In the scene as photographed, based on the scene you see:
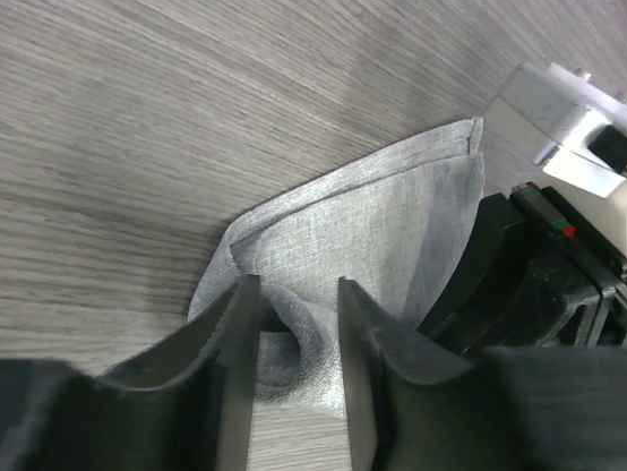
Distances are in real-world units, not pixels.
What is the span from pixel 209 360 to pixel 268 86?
0.127m

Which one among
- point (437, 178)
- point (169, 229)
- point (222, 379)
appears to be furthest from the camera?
point (437, 178)

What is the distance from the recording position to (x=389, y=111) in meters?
0.219

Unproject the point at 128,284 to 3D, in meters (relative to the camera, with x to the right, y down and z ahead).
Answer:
(-0.064, 0.017, 0.154)

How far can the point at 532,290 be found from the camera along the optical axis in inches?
6.59

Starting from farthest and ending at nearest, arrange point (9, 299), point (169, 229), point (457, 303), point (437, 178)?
point (437, 178) > point (457, 303) > point (169, 229) > point (9, 299)

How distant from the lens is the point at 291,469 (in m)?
0.218

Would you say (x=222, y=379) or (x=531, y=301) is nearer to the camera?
(x=222, y=379)

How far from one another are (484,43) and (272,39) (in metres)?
0.149

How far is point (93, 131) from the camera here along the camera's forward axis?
139 mm

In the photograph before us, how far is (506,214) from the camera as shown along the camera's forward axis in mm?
190

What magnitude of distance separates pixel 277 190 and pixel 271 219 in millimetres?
12

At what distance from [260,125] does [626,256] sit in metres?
0.146

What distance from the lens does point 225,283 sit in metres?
0.175

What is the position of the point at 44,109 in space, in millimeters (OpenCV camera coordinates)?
(-80, -38, 130)

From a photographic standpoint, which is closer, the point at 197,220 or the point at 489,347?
the point at 197,220

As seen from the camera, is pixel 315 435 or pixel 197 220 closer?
pixel 197 220

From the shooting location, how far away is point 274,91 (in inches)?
6.97

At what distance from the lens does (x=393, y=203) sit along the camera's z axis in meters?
0.231

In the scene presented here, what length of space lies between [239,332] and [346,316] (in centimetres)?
2.9

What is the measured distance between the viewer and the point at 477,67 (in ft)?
0.843

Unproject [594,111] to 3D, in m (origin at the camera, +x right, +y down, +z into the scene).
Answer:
(0.082, -0.036, 0.129)
